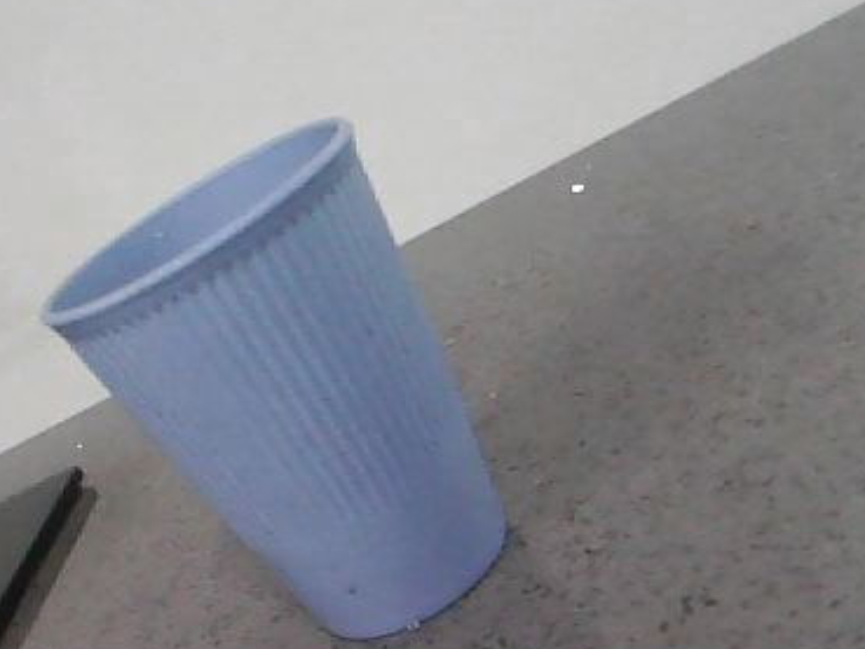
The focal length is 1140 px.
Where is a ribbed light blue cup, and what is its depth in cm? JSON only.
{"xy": [251, 319], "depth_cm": 23.2}
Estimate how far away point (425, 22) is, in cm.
51.3
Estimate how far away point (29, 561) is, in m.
0.450
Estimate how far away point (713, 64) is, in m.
0.507
